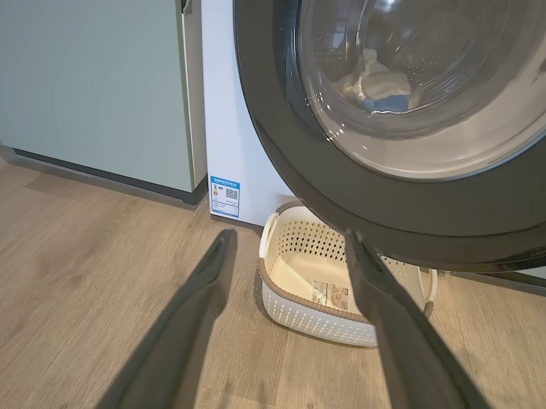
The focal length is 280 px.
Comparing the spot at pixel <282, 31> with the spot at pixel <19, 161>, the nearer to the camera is the spot at pixel <282, 31>.
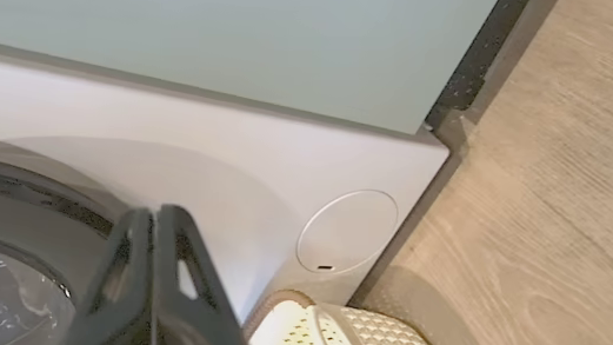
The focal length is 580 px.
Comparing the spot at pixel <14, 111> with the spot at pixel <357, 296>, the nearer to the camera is the spot at pixel <14, 111>.
